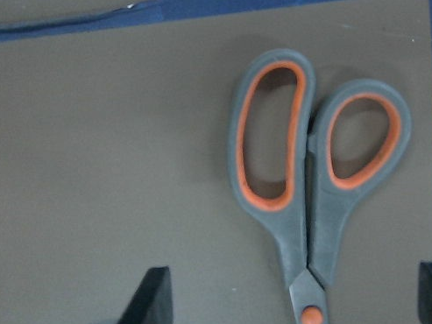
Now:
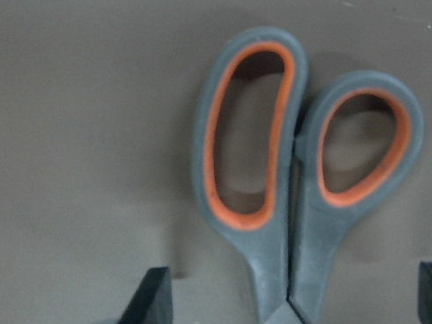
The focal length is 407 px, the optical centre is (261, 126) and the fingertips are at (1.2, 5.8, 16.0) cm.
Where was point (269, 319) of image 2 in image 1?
[293, 282]
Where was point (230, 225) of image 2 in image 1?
[259, 208]
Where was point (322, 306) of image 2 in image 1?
[335, 271]
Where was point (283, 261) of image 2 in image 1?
[303, 235]
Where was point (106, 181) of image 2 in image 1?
[158, 177]
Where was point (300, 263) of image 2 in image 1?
[316, 236]
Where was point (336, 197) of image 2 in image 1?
[343, 182]
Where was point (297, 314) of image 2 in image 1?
[316, 279]
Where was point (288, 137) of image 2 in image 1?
[302, 135]
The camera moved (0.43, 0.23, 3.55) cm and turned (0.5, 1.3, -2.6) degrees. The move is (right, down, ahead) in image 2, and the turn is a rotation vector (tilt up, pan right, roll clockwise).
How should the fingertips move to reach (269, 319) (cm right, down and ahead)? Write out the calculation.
In image 1: (293, 282)
Lens distortion: small
Without the rotation = (293, 282) rotated by (-0.5, -1.3, 2.6) degrees = (277, 287)
Shift in y = 287 - 319 = -32 px
Pixels from centre = 287 - 126 = 161 px
Depth = (focal length · move down - pixels from centre · move ahead) / shift = (407 · 0.23 - 161 · 3.55) / (-32) = (93.61 - 571.55) / (-32) = -477.94 / (-32) = 14.9 cm
Right of the camera = (x - centre x) · depth / focal length = (269 - 261) · 14.9 / 407 = 0.3 cm
Down from the camera = (y - centre y) · depth / focal length = (319 - 126) · 14.9 / 407 = 7.1 cm
From the fingertips = (right, down, depth) - fingertips = (0.3, 7.1, 14.9) - (1.2, 5.8, 16.0) = (-0.9, 1.3, -1.1) cm
Between the fingers? maybe
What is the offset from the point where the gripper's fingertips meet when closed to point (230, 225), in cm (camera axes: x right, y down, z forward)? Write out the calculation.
In image 1: (259, 208)
Lens distortion: small
Without the rotation = (259, 208) rotated by (-0.5, -1.3, 2.6) degrees = (246, 211)
Shift in x = 246 - 230 = 16 px
Pixels from centre = 246 - 261 = -15 px
Depth = (focal length · move right - pixels from centre · move ahead) / shift = (407 · 0.43 - (-15) · 3.55) / 16 = (175.01 - (-53.25)) / 16 = 228.26 / 16 = 14.3 cm
Right of the camera = (x - centre x) · depth / focal length = (230 - 261) · 14.3 / 407 = -1.1 cm
Down from the camera = (y - centre y) · depth / focal length = (225 - 126) · 14.3 / 407 = 3.5 cm
From the fingertips = (right, down, depth) - fingertips = (-1.1, 3.5, 14.3) - (1.2, 5.8, 16.0) = (-2.3, -2.3, -1.7) cm
Between the fingers? no
